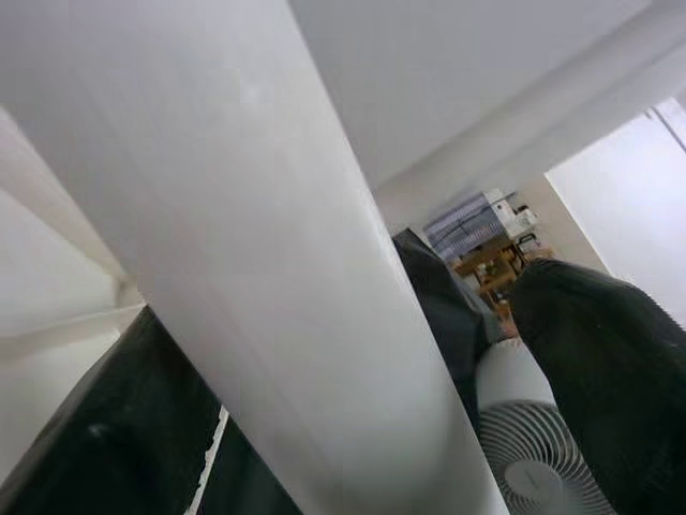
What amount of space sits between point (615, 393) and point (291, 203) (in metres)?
0.054

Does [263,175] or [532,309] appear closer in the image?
[263,175]

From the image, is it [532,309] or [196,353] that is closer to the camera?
[196,353]

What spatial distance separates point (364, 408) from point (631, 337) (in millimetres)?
39

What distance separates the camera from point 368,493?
66 mm

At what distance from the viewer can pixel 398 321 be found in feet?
0.205

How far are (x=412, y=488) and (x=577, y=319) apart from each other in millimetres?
38

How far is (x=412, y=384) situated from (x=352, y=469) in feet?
0.050

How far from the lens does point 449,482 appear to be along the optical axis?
0.070 meters

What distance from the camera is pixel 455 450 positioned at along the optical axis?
0.233ft

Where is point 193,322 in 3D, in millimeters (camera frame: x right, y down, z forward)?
(-21, 9, 59)

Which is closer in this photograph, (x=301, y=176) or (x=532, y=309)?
(x=301, y=176)

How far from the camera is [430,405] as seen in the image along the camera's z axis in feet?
0.224

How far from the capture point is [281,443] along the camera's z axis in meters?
0.065

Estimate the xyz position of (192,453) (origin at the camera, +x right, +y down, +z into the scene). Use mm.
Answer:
(-24, 30, 67)

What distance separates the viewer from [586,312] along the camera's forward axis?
0.070 m

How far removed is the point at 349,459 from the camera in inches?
2.51

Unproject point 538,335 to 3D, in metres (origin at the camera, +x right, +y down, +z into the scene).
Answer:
(0.036, 0.015, 0.082)

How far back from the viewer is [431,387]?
2.70 inches
